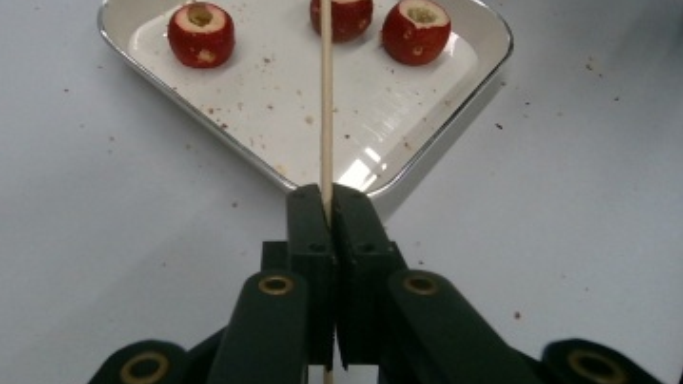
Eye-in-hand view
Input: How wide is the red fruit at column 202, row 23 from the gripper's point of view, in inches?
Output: Roughly 1.1 inches.
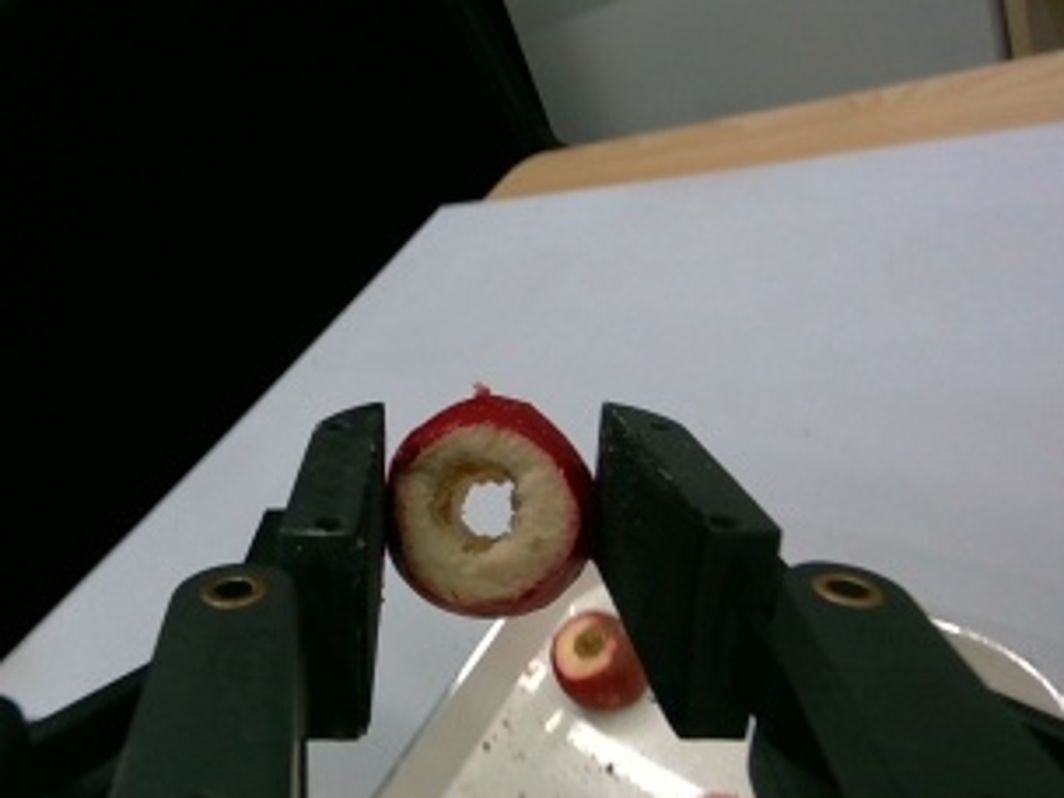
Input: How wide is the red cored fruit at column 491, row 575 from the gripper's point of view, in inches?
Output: Roughly 0.9 inches.
